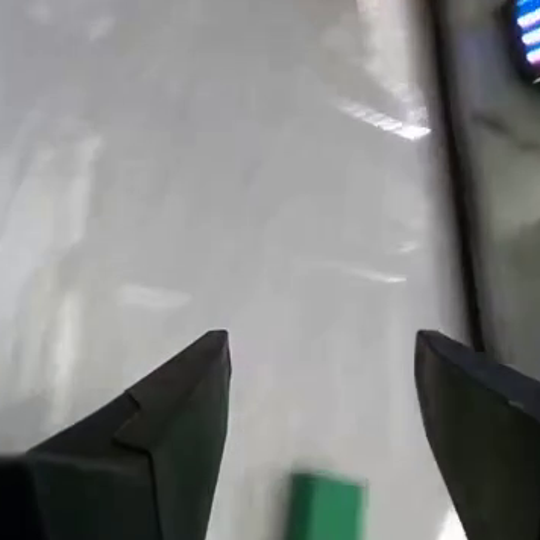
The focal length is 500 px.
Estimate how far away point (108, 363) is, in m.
0.177
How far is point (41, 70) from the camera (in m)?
0.194
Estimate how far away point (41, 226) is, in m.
0.177
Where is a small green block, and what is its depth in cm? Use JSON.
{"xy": [323, 502], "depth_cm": 19.9}
